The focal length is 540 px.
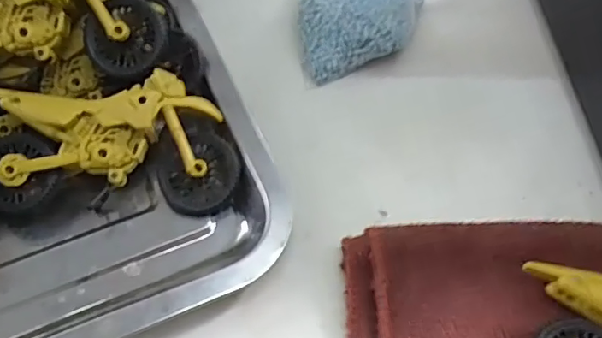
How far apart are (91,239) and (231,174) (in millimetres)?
72

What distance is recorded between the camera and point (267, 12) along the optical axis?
323 millimetres

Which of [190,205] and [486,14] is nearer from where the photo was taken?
[190,205]

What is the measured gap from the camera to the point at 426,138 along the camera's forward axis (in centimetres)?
28.0

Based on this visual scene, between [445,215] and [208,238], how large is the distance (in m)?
0.11

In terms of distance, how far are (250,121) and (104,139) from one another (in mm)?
70

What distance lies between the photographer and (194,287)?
0.22 m

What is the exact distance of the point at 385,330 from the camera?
22.2cm

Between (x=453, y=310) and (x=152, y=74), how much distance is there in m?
0.17

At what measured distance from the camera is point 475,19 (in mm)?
315

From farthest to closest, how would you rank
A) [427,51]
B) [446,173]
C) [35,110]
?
[427,51], [446,173], [35,110]

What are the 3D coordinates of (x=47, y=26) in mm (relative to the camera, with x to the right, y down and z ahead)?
(-118, -66, 246)

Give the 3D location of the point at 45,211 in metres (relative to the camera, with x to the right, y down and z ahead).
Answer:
(-0.120, 0.020, 0.245)

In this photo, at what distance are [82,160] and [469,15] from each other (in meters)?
0.22

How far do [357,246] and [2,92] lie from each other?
178 mm

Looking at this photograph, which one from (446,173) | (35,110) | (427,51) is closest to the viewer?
(35,110)

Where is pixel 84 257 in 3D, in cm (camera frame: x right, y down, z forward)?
(-10.0, 4.1, 24.2)

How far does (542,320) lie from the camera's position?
230 millimetres

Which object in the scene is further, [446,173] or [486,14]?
[486,14]

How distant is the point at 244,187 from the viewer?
0.826 ft

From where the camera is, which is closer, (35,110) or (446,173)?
(35,110)

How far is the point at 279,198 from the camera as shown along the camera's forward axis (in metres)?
0.25

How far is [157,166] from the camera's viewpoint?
0.26 metres
